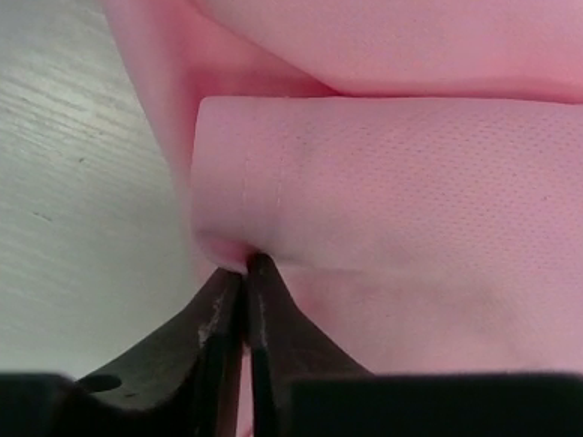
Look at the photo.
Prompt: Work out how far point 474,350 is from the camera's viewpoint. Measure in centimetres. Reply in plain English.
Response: From where the picture was taken, point 474,350 is about 16.2 centimetres away.

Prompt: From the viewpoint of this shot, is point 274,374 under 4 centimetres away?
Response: no

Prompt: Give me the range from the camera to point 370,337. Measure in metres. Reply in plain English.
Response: The distance between the lens and point 370,337 is 0.167 metres.

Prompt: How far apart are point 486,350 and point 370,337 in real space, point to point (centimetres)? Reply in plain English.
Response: The distance from point 486,350 to point 370,337 is 3.1 centimetres.

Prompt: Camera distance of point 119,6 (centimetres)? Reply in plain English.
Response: Point 119,6 is at a depth of 13.6 centimetres.

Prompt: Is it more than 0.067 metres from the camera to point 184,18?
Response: yes

